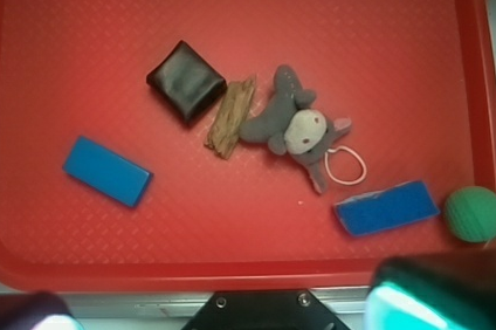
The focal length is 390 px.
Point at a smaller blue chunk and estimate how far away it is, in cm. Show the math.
Location: (386, 207)
Edge pixels: (340, 222), (430, 197)
Apparent span = √((430 - 340)² + (222 - 197)²) = 93 px
Physical span ≈ 6.8 cm
Distance = focal length · physical span / apparent span = 390 · 6.8 / 93 = 28.5 cm
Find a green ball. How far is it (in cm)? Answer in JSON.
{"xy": [475, 212], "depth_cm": 25.8}
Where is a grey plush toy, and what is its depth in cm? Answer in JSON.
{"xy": [296, 125], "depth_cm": 27.1}
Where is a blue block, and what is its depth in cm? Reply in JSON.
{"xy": [109, 171], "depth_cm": 27.9}
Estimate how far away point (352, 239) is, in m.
0.281
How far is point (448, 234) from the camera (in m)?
0.277
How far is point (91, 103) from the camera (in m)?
0.289
